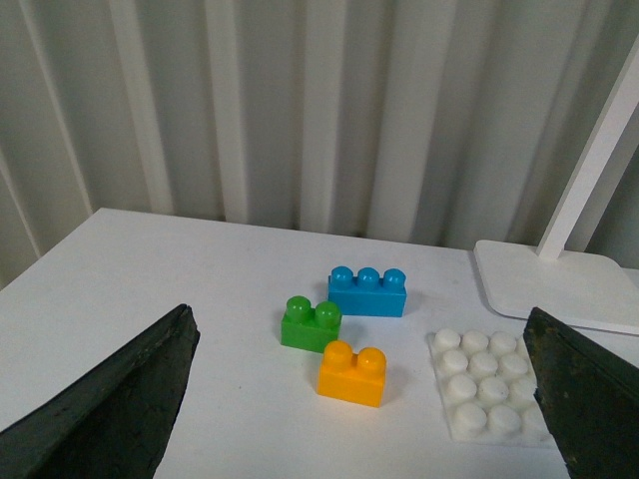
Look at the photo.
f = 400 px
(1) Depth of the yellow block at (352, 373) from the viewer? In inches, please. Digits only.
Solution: 15.2
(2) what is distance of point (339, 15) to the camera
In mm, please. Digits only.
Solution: 525
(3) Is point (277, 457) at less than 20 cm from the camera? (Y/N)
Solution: N
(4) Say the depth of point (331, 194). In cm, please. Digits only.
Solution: 66.8
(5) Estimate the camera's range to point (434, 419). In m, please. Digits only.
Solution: 0.393
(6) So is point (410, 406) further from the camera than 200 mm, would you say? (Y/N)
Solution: Y
